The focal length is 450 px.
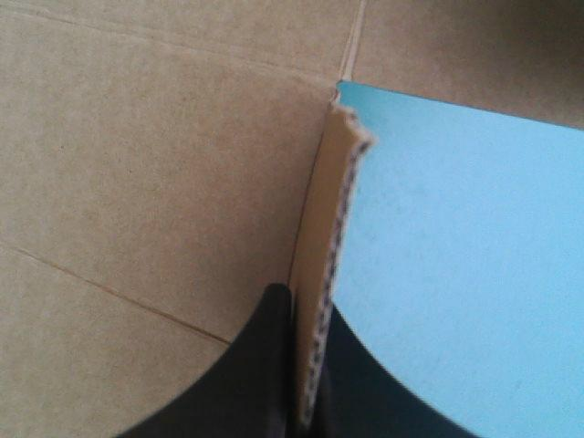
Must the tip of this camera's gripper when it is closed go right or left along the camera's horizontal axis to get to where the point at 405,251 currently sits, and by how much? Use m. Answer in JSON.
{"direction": "right", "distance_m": 0.079}

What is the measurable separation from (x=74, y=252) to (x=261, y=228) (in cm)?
11.4

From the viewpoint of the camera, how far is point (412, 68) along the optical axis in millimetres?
331

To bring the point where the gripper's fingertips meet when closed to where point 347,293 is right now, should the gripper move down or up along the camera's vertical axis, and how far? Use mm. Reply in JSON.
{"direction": "down", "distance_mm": 32}

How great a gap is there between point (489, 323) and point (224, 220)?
19.9 centimetres

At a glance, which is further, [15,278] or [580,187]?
[580,187]

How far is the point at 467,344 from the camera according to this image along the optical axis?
31.6 centimetres

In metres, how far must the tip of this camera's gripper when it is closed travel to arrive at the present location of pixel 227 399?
0.054

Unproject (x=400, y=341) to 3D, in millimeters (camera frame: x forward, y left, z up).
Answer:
(308, -74, -98)

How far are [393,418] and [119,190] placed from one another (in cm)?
25.4

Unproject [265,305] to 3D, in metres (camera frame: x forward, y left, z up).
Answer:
(0.104, 0.006, -0.025)

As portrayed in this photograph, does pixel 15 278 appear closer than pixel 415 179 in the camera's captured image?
Yes

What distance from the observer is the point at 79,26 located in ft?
0.968

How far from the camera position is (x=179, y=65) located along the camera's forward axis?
0.302 metres

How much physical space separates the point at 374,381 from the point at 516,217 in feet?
0.980

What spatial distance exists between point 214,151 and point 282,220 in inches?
2.51

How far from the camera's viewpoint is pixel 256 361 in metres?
0.081

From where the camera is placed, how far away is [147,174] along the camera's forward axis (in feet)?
0.947

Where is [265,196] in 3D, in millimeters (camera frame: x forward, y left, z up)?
(300, 17, 1)

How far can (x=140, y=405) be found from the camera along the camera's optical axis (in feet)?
0.882

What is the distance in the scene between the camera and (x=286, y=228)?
0.299 meters

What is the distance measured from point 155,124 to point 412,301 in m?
0.210

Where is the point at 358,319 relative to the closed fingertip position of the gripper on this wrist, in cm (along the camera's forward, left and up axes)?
(18.2, -4.4, -5.0)

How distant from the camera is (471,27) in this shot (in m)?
0.343
